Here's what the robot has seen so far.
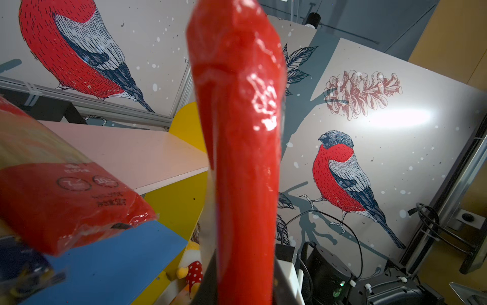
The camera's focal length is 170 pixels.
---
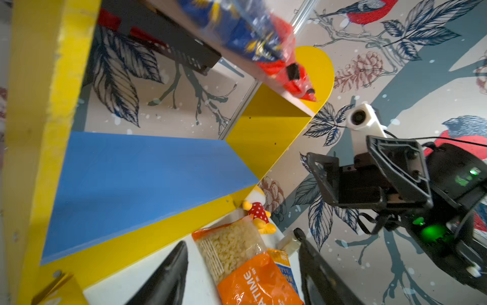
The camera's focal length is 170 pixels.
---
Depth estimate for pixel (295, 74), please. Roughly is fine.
16 cm.
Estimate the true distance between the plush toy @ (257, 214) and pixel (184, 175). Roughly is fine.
31 cm.
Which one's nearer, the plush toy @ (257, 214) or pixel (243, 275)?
Pixel (243, 275).
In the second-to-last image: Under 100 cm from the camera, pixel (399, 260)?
Yes.
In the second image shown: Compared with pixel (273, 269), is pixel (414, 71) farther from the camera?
Yes.
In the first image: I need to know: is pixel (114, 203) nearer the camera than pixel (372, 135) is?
Yes.
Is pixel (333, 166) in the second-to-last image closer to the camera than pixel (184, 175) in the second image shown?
No.
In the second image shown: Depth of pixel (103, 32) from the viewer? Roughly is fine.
38 cm.
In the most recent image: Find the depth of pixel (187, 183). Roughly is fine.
37 cm.
